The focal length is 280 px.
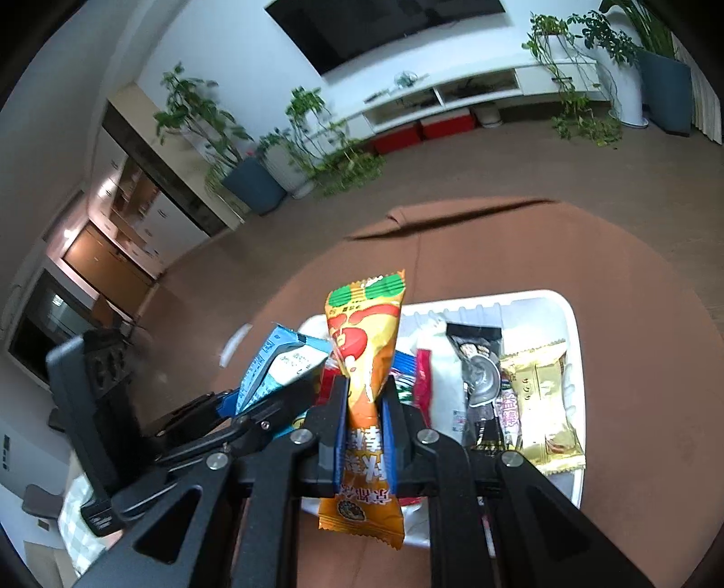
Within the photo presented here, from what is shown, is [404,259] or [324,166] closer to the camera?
[404,259]

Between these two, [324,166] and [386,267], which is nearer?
[386,267]

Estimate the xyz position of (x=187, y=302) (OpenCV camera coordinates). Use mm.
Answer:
(-1714, -109, 2344)

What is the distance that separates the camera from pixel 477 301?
20.8 centimetres

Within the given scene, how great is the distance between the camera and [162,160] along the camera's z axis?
1.939 metres

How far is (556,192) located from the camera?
85.0 centimetres

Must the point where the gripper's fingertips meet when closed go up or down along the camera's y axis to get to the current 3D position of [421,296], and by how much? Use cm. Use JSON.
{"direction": "up", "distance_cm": 5.4}

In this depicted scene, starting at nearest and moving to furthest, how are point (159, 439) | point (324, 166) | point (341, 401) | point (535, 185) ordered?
point (341, 401)
point (159, 439)
point (535, 185)
point (324, 166)

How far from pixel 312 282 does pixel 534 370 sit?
1.042 ft

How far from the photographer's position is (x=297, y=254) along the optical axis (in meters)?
1.598

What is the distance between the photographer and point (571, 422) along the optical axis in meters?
0.127

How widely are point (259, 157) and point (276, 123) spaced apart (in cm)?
32.1

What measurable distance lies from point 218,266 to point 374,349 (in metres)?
2.678

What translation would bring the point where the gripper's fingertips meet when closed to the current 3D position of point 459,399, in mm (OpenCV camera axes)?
(63, 19, 39)

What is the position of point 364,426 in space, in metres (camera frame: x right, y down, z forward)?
(0.001, 0.040, 0.094)

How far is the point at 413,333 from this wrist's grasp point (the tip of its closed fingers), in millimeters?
119

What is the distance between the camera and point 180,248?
320.0 cm

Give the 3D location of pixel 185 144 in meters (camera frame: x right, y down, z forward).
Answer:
(-1.770, -1.702, 1.980)

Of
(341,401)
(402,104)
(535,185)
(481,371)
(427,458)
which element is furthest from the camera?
(402,104)

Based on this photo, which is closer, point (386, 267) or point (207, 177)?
point (386, 267)

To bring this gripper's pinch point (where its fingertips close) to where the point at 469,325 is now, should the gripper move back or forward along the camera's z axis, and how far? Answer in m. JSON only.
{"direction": "forward", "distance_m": 0.070}

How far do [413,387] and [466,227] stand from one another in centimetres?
20.9

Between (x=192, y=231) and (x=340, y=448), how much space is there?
3.664m

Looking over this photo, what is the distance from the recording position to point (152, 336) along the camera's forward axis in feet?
8.549

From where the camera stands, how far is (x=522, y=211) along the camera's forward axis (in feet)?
0.875

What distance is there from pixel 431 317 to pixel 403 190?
1.393 meters

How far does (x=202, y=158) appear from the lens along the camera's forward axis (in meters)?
2.182
